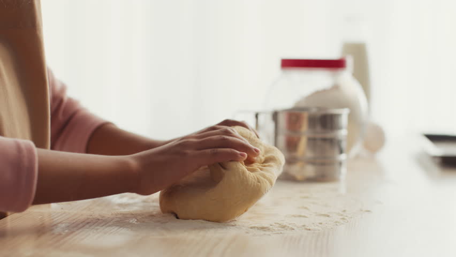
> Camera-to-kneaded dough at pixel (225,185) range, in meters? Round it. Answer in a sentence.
Seen from the camera, the kneaded dough at pixel (225,185) lies at a depth of 0.9 metres.
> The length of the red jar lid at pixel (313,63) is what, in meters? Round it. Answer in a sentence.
Based on the photo, the length of the red jar lid at pixel (313,63) is estimated at 0.1 metres.
